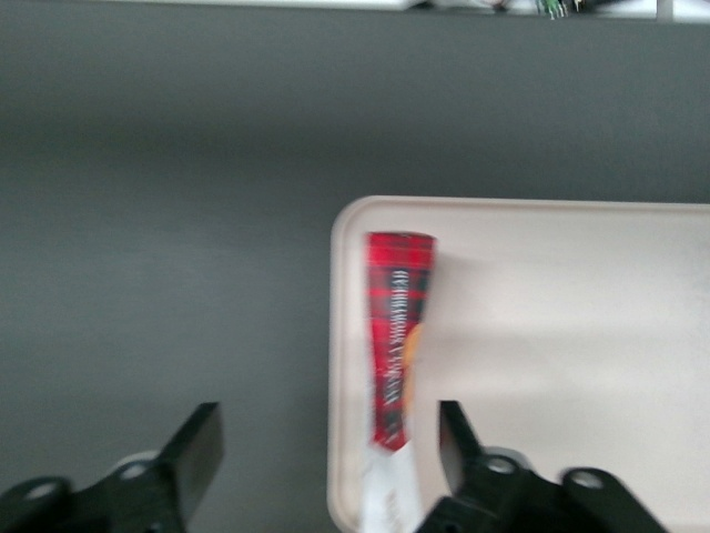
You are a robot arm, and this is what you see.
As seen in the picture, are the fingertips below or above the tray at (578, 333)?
below
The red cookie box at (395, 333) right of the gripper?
yes
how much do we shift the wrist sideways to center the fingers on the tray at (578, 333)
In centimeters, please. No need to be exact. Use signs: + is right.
+19
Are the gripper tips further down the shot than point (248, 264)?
yes
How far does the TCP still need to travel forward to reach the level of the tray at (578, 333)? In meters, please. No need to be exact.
0.17
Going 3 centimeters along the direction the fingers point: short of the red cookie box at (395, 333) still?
yes
